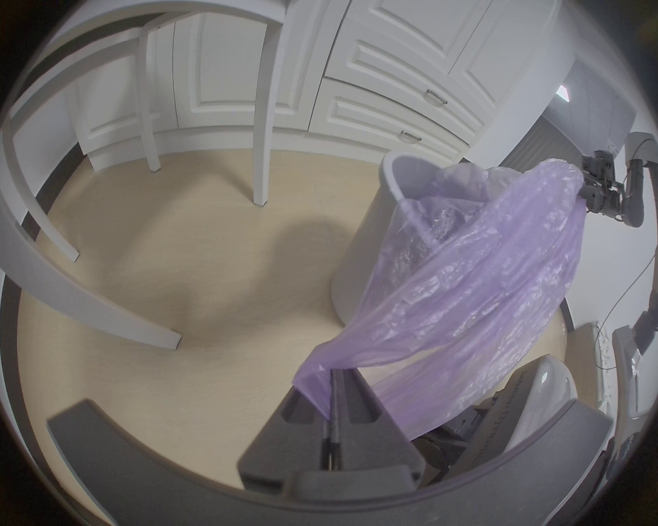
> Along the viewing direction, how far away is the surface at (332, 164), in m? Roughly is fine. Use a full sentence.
The image puts the surface at (332, 164) at a depth of 0.58 m.
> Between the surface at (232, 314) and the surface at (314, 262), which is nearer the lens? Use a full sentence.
Of the surface at (314, 262) and the surface at (232, 314), the shallower in depth is the surface at (232, 314).
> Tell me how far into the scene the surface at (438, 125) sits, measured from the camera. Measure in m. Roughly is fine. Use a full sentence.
The z-distance from the camera to the surface at (438, 125) is 0.53 m.
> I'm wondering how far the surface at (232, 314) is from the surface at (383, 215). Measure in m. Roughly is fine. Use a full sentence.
The actual distance between the surface at (383, 215) and the surface at (232, 314) is close to 0.27 m.
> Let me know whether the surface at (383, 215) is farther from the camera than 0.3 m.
no
